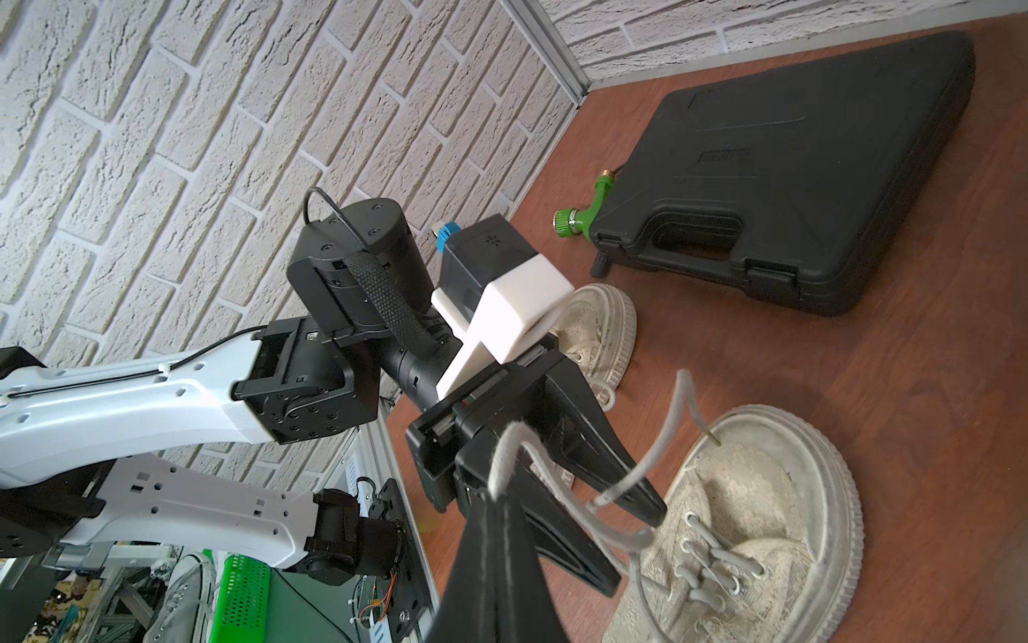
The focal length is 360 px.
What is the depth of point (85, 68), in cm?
44.0
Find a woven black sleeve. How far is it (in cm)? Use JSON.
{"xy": [391, 304], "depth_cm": 21.5}
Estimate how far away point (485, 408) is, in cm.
18.8
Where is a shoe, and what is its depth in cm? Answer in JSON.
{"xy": [751, 561], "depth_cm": 21.1}
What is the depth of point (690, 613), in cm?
21.6
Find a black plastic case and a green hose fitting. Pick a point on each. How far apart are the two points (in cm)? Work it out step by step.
Black plastic case: pixel (772, 175), depth ≈ 28.1 cm
Green hose fitting: pixel (573, 222), depth ≈ 49.9 cm
Gap in the image plane ≈ 11.2 cm
Depth gap = 49.9 - 28.1 = 21.8 cm
Distance = sqrt(gap in the image plane^2 + depth gap^2) = sqrt(11.2^2 + 21.8^2) = 24.5 cm
